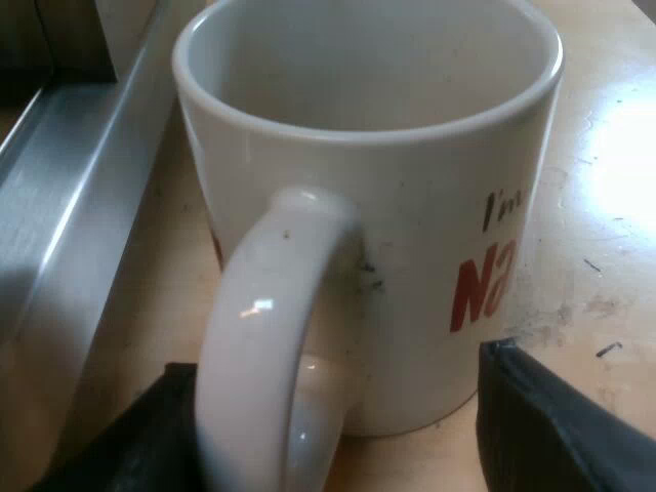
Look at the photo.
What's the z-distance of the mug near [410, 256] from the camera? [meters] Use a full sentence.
From where the picture was taken, the mug near [410, 256] is about 0.122 meters away.
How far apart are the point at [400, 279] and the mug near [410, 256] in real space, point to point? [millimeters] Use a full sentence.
Taking depth into account, the point at [400, 279] and the mug near [410, 256] are 6 millimeters apart.
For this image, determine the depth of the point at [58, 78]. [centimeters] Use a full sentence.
The z-distance from the camera to the point at [58, 78] is 20.5 centimeters.
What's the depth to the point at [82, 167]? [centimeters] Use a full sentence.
The point at [82, 167] is at a depth of 17.4 centimeters.
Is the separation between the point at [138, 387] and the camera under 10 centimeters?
no
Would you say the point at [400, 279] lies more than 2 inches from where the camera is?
yes
